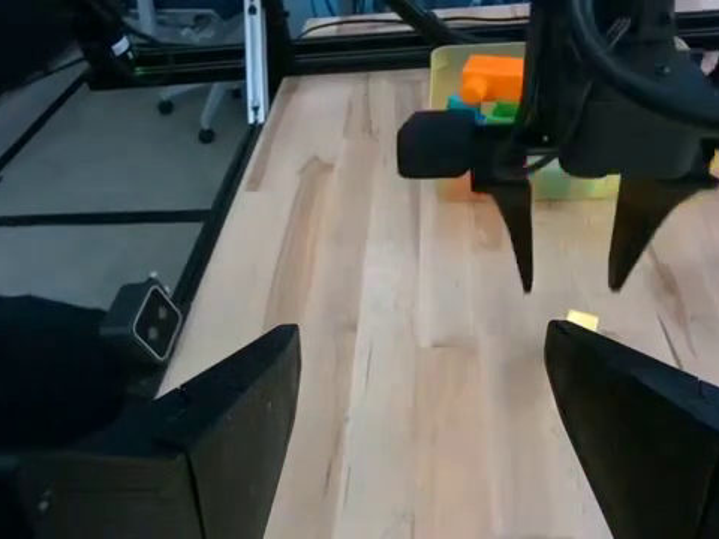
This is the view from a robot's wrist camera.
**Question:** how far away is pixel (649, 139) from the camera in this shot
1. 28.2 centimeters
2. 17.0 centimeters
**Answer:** 2

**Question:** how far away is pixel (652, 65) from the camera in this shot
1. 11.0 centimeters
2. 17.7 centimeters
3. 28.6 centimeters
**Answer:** 2

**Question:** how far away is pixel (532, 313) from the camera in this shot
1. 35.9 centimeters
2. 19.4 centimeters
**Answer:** 1

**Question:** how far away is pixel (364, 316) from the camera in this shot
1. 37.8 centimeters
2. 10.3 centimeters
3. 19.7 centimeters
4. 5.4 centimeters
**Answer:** 1

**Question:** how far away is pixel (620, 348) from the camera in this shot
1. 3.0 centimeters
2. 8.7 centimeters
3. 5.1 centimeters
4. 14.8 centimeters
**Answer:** 2

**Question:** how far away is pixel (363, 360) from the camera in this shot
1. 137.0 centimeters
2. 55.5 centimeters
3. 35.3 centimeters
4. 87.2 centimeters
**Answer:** 3

